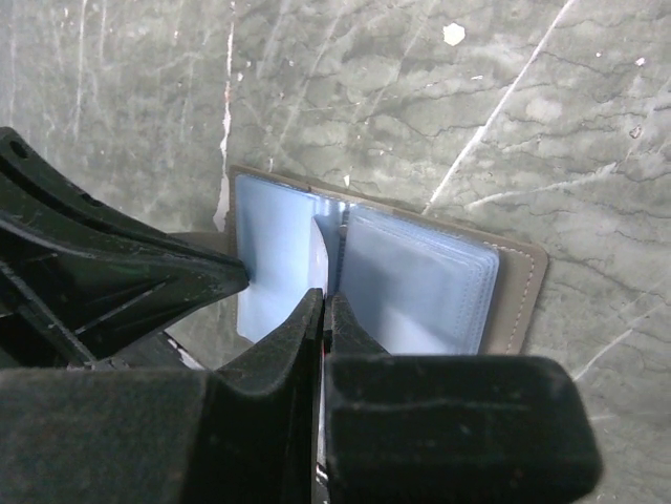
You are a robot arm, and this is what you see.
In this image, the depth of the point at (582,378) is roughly 13.6 centimetres.
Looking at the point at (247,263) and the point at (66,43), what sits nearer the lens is the point at (247,263).
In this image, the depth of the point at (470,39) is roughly 13.4 centimetres.
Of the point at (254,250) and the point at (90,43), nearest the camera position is the point at (254,250).
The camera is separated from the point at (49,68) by 34.1 centimetres.
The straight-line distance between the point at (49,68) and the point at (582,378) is 43.1 centimetres.
